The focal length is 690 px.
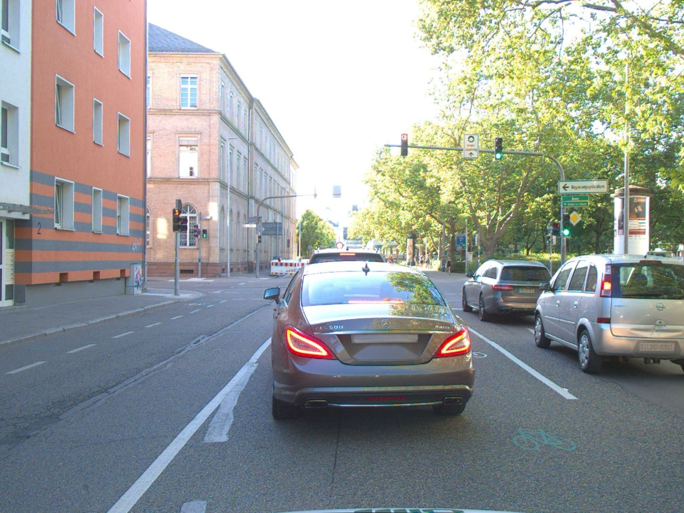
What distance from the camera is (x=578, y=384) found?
27.1 feet

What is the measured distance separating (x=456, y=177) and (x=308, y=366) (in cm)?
4251

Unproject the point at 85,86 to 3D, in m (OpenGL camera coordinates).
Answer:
(-7.87, 4.97, -21.56)

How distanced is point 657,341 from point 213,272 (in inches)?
1480

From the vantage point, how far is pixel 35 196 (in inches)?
721

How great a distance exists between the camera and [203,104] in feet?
146

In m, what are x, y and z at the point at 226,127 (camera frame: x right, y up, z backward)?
(-7.81, 8.34, -47.04)

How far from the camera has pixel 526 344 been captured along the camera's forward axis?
12.1 meters

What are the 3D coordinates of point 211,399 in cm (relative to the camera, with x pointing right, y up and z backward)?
(-141, -147, -755)

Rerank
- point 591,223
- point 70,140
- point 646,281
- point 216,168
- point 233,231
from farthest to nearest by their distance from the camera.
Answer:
point 591,223 → point 233,231 → point 216,168 → point 70,140 → point 646,281

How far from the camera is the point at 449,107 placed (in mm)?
49986

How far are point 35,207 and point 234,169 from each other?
32270 millimetres

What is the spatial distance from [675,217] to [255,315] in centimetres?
4476

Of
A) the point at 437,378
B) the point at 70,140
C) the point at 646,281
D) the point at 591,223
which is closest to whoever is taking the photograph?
the point at 437,378

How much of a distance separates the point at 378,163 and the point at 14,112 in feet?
177

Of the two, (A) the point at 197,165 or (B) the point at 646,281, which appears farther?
(A) the point at 197,165

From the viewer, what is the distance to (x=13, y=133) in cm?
1760

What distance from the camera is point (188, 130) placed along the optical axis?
146 feet

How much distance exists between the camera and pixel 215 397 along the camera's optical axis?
763cm

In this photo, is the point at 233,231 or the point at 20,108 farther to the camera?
the point at 233,231

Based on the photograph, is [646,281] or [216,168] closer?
[646,281]

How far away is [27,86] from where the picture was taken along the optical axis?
58.9 ft

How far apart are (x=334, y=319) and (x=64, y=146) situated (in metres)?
16.8
